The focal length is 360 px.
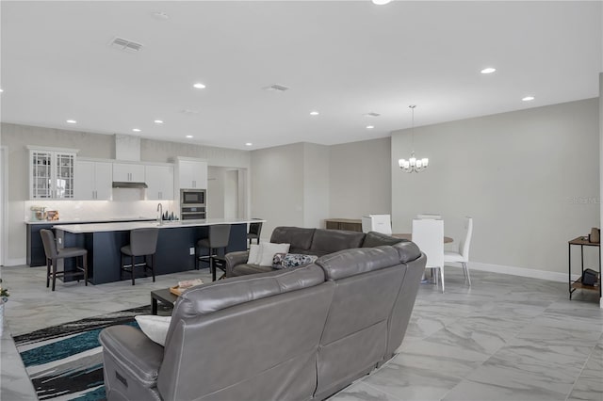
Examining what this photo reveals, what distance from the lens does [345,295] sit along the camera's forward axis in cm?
208

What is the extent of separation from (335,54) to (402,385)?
2996mm

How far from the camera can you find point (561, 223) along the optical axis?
219 inches

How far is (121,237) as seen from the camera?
5707 mm

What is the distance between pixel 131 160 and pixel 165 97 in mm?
3638

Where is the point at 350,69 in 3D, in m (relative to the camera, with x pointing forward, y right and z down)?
(4.05, 0.55, -1.47)

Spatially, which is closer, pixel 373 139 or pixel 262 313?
pixel 262 313

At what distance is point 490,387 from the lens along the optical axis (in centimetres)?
246

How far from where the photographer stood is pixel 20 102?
5320 mm

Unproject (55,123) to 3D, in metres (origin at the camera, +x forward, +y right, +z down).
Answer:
(6.87, -4.69, -1.46)

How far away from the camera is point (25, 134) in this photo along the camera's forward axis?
23.1 feet

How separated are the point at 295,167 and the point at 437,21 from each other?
657 centimetres

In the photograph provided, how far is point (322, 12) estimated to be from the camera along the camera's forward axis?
9.32ft

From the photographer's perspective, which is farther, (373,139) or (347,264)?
(373,139)

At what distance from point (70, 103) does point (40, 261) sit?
3.29 m

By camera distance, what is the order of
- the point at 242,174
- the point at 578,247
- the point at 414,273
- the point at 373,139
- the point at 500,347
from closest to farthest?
the point at 414,273, the point at 500,347, the point at 578,247, the point at 373,139, the point at 242,174

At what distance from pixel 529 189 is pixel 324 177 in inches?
197

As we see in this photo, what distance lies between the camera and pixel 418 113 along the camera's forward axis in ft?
20.0

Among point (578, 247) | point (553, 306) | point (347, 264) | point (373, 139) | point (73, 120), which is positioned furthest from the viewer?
point (373, 139)

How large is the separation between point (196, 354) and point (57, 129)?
7.70m

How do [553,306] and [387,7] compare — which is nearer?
[387,7]

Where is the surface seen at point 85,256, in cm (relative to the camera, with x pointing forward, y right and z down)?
(520, -311, 81)

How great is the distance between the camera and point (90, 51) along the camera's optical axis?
3.53 m
